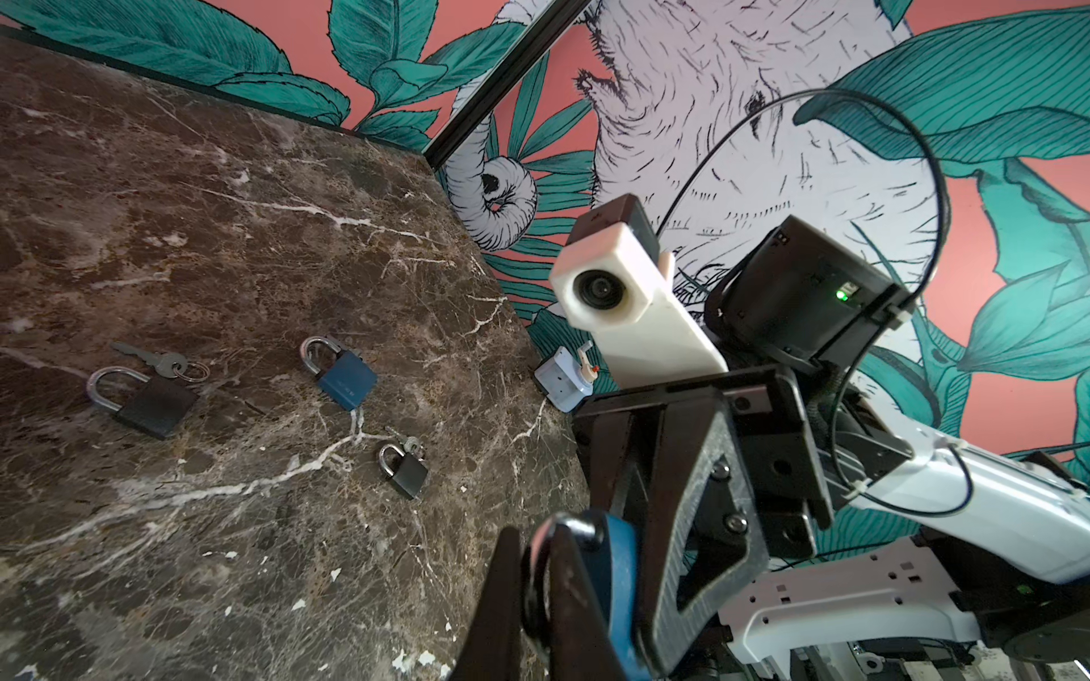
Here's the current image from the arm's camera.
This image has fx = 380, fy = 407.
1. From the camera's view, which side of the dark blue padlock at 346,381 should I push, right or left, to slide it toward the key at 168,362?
right
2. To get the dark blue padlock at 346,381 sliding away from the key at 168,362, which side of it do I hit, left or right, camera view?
left
